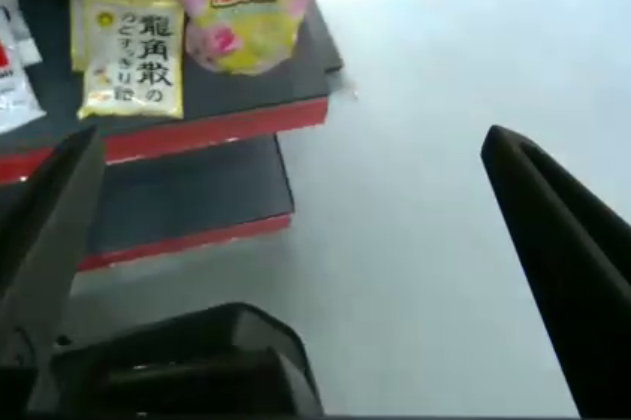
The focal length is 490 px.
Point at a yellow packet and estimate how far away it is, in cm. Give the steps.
Pixel: (130, 18)
Endpoints: (94, 54), (181, 54)
Size in the image = 181 - 94 = 87 px
Actual size ~ 11.3 cm
Distance from the camera = focal length * actual size / size in the image = 490 * 11.3 / 87 = 63.6 cm
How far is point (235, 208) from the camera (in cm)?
104.3
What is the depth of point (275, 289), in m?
1.127
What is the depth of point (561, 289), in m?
0.095
